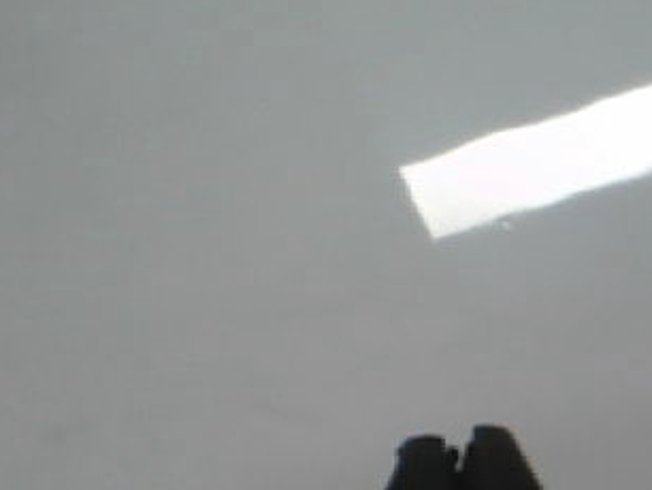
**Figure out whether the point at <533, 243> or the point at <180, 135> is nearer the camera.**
point at <533, 243>

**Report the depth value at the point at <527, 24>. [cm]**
27.6

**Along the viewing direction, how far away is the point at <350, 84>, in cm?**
28.8

